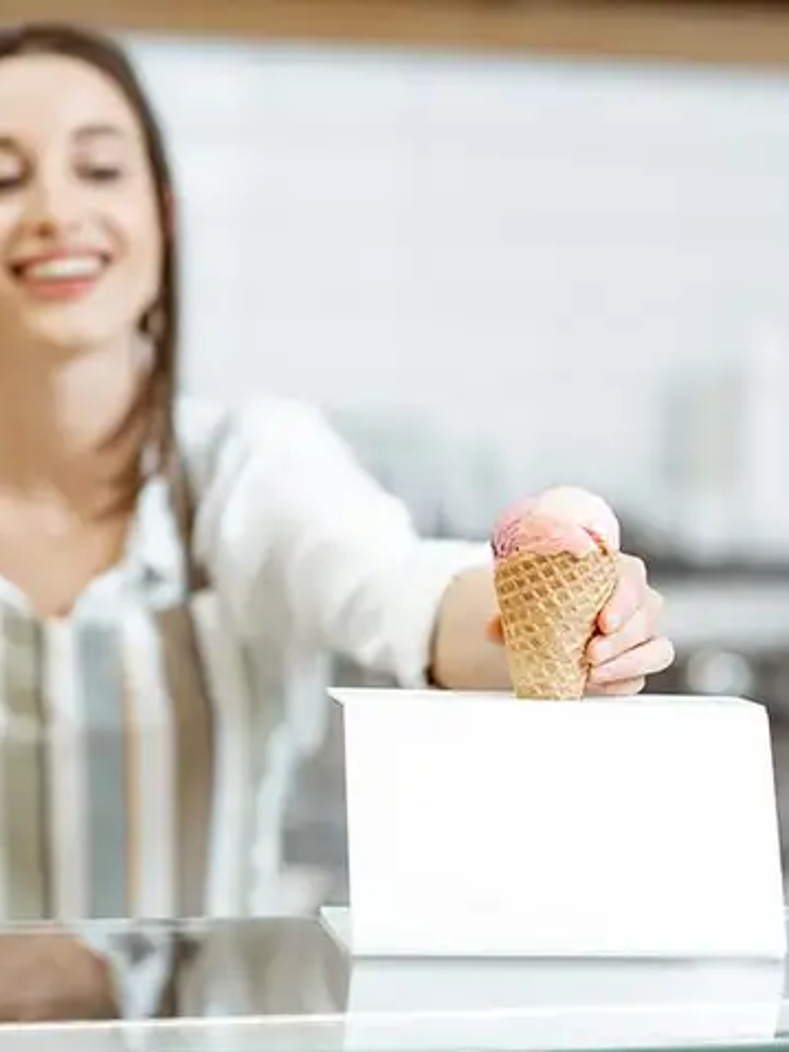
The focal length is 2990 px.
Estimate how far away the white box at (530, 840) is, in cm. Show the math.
Edges: (348, 823), (778, 823)
Actual size ≈ 15.4 cm
Size in pixels = 778 − 348 = 430 px
Distance = focal length × actual size / size in pixels = 2990 × 15.4 / 430 = 107.1 cm
